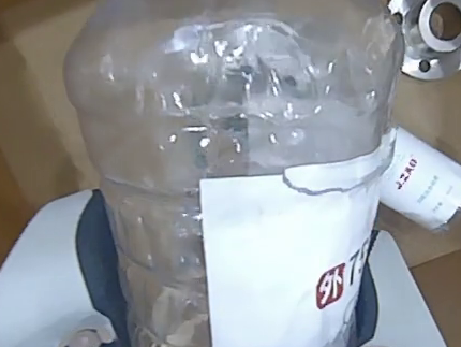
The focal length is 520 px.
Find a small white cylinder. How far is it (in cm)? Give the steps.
Position in the image: (429, 189)
Edges: (403, 215), (441, 151)
Span in the image = √((441 - 403)² + (215 - 151)²) = 74 px
True span ≈ 3.7 cm
Distance = focal length × true span / span in the image = 520 × 3.7 / 74 = 26.0 cm
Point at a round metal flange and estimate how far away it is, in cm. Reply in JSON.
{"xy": [432, 26], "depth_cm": 27.0}
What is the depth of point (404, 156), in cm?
25.9
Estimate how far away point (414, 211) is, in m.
0.270
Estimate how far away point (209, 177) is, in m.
0.085
